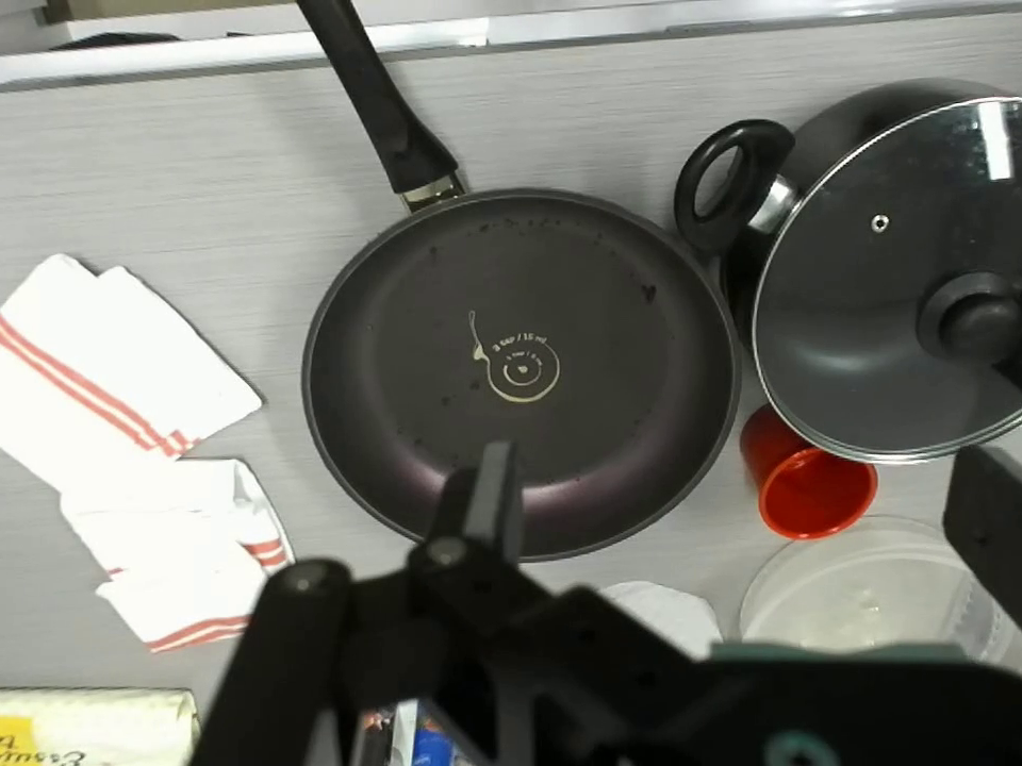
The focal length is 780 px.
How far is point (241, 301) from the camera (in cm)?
57.2
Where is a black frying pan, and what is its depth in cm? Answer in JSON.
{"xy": [522, 322], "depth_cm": 60.1}
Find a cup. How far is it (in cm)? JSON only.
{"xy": [820, 487], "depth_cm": 65.9}
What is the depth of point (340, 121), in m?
0.51
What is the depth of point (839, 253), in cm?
48.1
